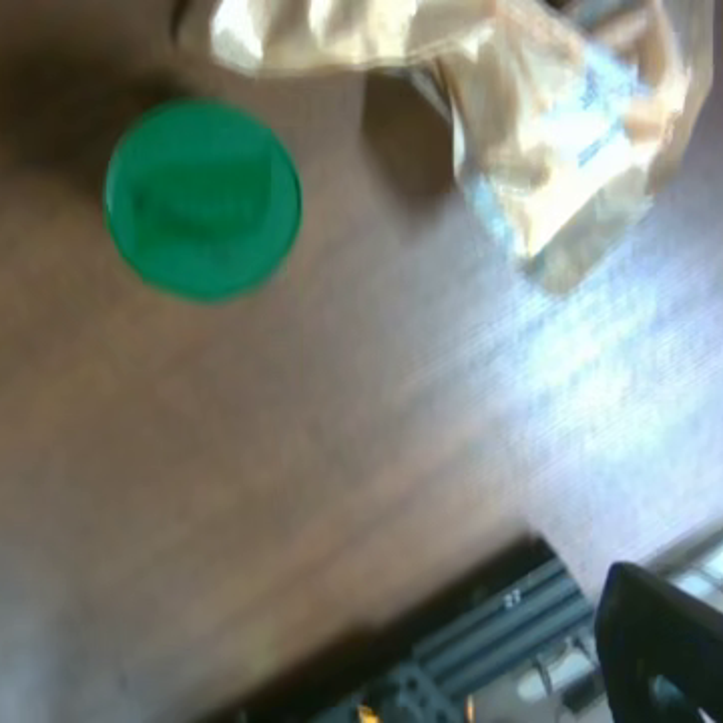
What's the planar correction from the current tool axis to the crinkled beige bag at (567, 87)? Right 11.0 cm, up 6.4 cm
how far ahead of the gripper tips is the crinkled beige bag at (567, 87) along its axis 18.7 cm
